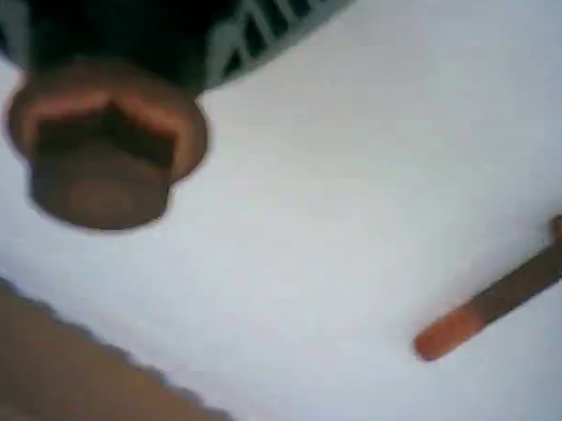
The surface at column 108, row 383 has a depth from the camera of 219 millimetres.
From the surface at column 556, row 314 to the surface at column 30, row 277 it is 342 millimetres.
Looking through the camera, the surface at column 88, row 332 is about 237 millimetres away.
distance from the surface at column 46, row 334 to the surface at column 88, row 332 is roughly 21 millimetres
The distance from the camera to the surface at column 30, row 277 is 256 millimetres.
